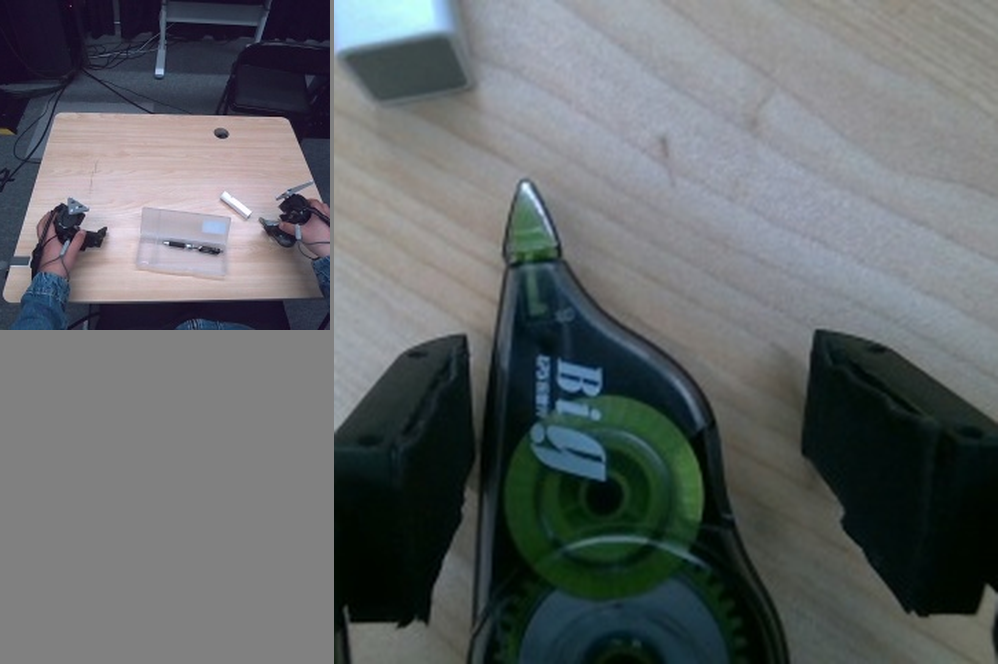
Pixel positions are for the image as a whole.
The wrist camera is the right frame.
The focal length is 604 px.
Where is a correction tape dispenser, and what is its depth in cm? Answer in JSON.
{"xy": [600, 485], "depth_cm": 9.1}
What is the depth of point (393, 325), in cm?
11.0
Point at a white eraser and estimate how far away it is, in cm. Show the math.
Location: (399, 43)
Edge pixels: (335, 54), (458, 38)
Span in pixels = sqrt((458 - 335)^2 + (54 - 38)^2) = 124 px
True span ≈ 1.9 cm
Depth = focal length * true span / span in pixels = 604 * 1.9 / 124 = 9.3 cm
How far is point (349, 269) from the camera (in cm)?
11.0
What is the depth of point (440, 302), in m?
0.110
